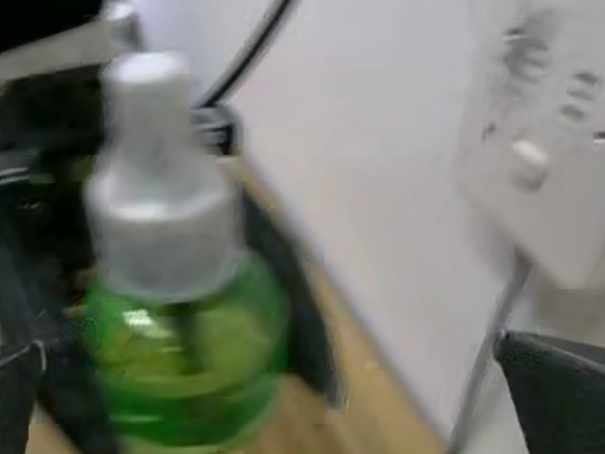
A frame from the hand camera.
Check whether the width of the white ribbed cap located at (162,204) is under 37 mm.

Yes.

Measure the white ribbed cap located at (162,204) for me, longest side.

around 45 mm

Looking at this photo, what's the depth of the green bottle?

It's roughly 126 mm from the lens.

